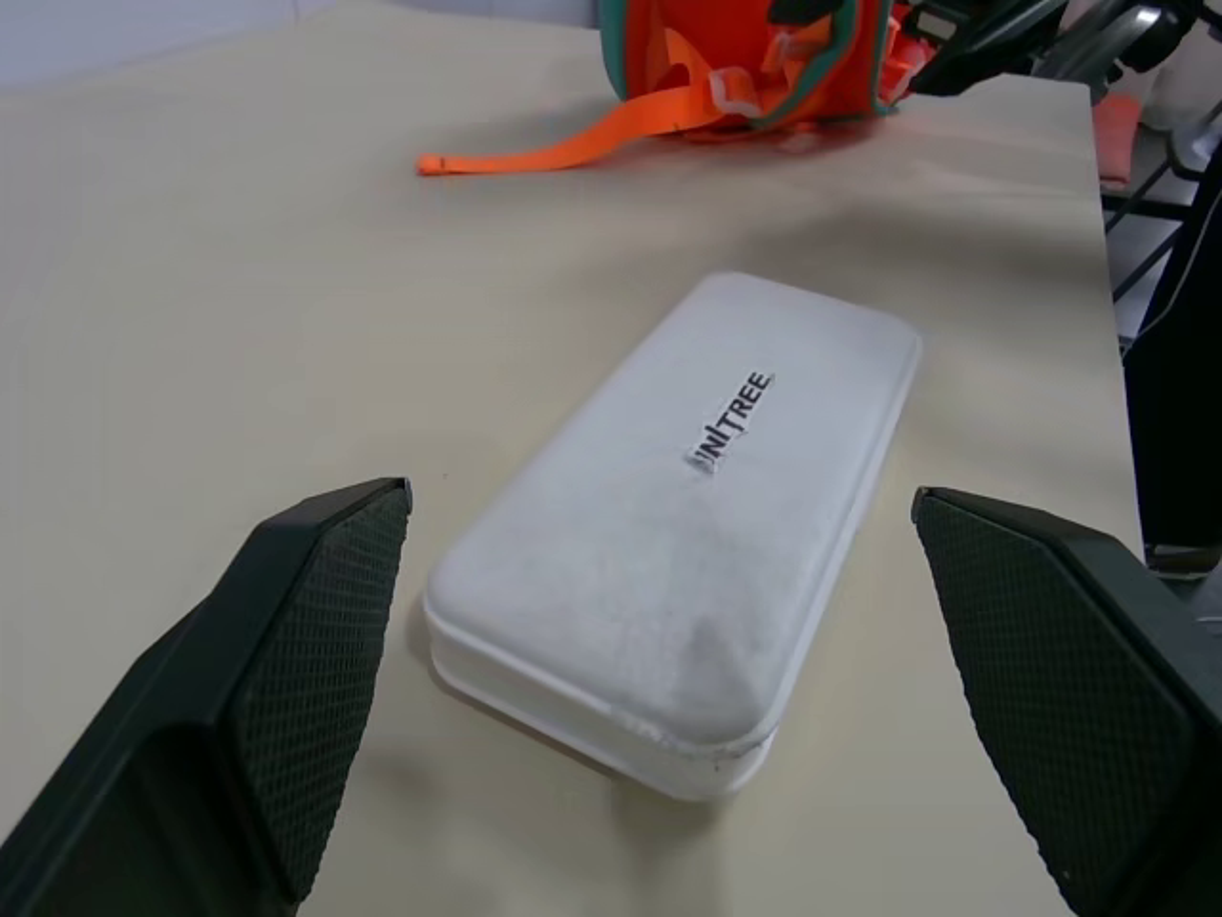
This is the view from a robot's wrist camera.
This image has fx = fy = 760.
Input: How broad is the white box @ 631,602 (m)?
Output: Around 0.073 meters
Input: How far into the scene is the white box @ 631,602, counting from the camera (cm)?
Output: Around 14.7 centimeters
